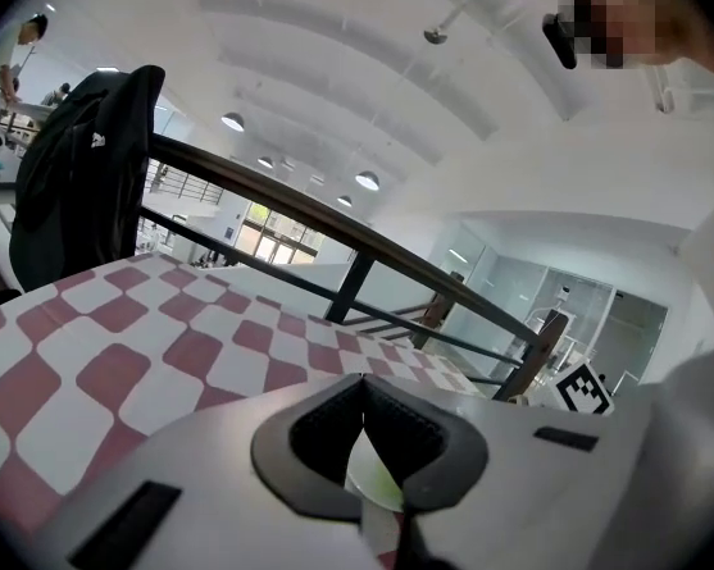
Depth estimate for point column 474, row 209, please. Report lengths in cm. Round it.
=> 240
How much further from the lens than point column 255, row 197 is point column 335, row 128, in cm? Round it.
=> 362
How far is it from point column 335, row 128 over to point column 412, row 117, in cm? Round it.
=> 216
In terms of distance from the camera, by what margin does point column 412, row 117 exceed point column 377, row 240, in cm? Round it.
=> 231
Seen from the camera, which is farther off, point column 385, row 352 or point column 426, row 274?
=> point column 426, row 274
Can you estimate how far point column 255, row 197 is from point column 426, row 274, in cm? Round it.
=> 57
